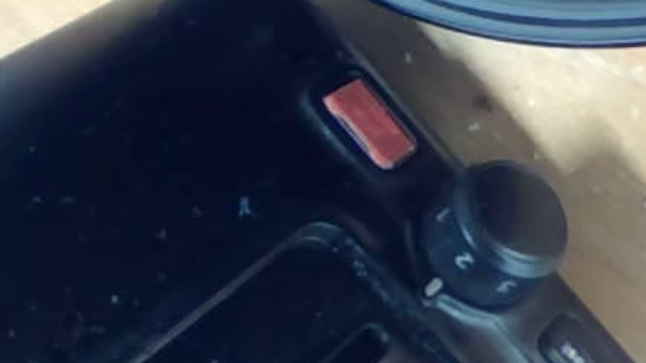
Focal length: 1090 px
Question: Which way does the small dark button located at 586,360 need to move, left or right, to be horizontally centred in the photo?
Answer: Left.

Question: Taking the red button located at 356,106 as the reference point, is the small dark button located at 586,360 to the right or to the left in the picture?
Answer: Right.

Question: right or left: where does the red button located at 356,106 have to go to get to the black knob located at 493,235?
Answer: Right.

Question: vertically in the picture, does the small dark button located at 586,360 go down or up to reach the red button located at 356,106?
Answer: Up.

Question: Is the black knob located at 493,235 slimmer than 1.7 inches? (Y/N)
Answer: Y.

